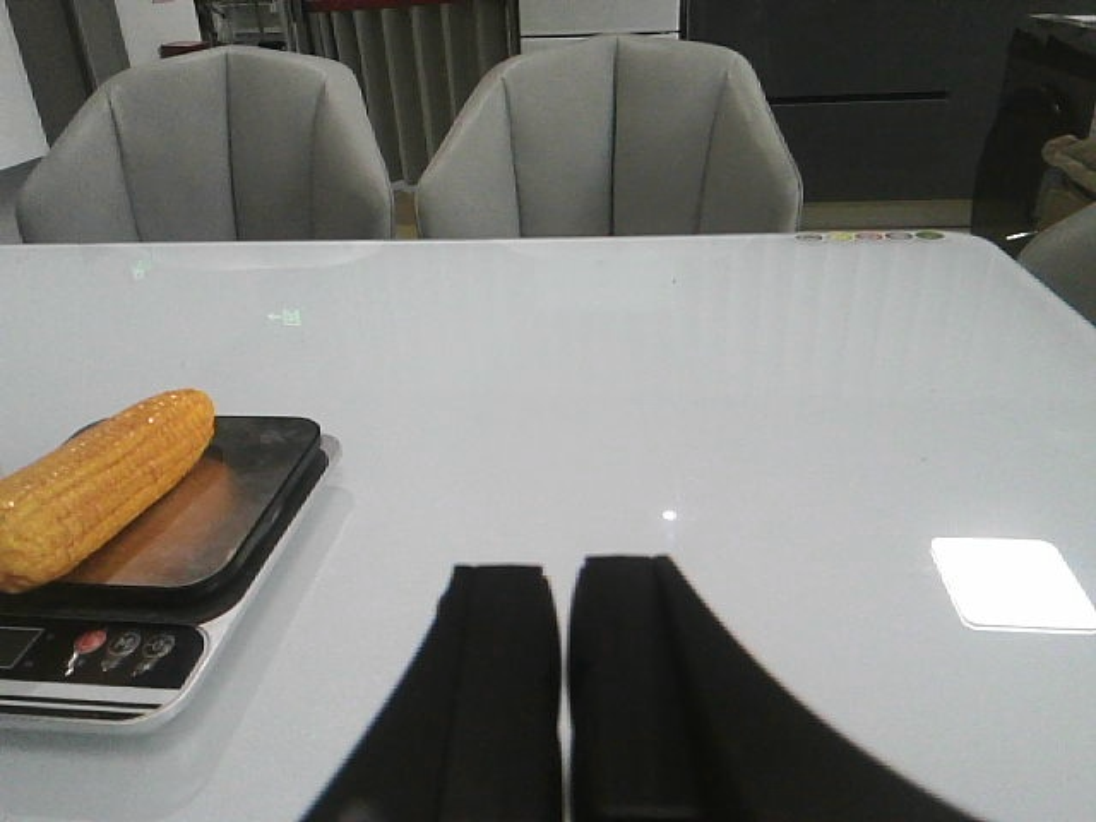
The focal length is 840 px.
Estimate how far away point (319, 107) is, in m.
1.11
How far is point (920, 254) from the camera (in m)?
0.77
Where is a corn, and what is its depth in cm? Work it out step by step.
Position in the image: (74, 497)
Edge pixels: (73, 439), (124, 527)
Apparent size = √((124 − 73)² + (527 − 439)²) = 102 px
Physical size ≈ 4.5 cm
Depth = focal length × physical size ÷ apparent size = 840 × 4.5 ÷ 102 = 37.1 cm
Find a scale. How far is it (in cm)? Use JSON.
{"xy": [108, 646], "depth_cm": 33.2}
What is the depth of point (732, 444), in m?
0.49
